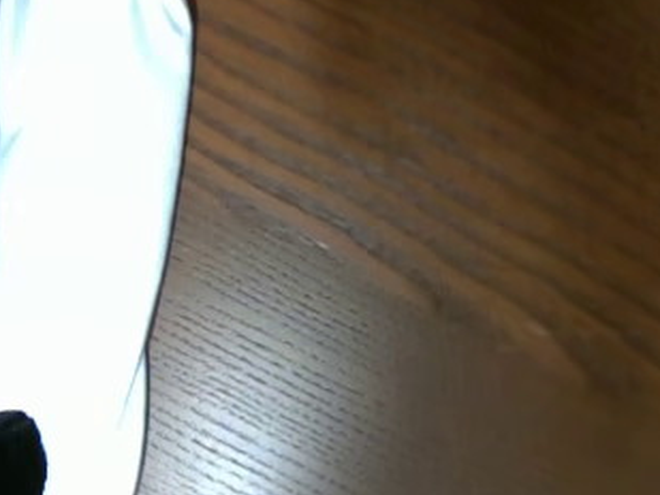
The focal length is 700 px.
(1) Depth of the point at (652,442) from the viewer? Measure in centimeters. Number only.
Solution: 24.3
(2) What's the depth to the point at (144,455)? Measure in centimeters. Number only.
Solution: 25.5
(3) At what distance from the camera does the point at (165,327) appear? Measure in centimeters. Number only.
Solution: 24.6
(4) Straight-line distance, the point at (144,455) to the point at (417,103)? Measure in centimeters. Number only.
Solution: 15.6
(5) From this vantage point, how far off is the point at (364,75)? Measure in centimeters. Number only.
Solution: 22.6
